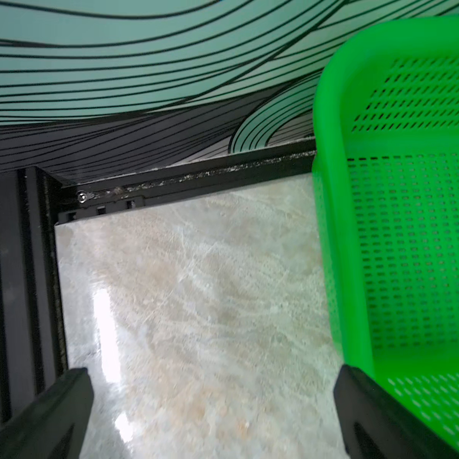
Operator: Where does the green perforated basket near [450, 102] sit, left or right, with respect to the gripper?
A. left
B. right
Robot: B. right
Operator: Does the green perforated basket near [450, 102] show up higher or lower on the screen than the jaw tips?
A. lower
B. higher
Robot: B. higher
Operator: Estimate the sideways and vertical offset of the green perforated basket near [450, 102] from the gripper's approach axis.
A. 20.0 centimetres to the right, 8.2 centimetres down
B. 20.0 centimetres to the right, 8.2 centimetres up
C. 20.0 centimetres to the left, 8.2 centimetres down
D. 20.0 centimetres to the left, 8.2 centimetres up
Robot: B. 20.0 centimetres to the right, 8.2 centimetres up
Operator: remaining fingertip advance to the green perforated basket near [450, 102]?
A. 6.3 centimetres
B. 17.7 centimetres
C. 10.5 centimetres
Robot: B. 17.7 centimetres
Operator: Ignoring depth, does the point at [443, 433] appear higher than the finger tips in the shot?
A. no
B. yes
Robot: A. no
